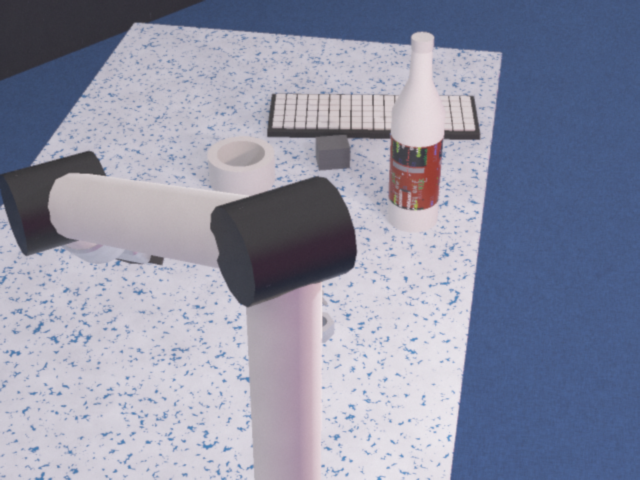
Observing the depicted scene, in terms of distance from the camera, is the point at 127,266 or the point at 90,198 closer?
the point at 90,198

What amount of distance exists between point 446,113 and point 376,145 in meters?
0.14

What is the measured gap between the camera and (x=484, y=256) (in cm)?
301.7

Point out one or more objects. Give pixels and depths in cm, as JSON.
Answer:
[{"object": "block", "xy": [332, 152], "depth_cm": 178.3}, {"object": "keyboard", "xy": [359, 116], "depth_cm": 190.6}]

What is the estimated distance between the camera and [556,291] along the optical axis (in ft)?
9.50

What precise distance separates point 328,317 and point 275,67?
2.443 ft

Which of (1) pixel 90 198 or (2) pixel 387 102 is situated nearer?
(1) pixel 90 198

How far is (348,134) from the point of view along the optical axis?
1.87 m

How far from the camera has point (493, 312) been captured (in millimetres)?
2830

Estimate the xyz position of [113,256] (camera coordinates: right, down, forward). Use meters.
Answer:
(-0.190, 0.015, 1.030)

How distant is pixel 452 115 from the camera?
1.91 meters

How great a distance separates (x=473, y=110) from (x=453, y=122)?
6.0 cm

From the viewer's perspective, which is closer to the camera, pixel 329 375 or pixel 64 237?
pixel 64 237

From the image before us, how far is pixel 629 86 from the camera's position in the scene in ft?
12.37

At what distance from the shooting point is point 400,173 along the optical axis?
1.61 m

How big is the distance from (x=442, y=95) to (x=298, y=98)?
0.25m

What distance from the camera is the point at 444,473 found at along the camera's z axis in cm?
128.8

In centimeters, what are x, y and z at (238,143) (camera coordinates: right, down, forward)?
(-13.0, -15.4, 178.5)
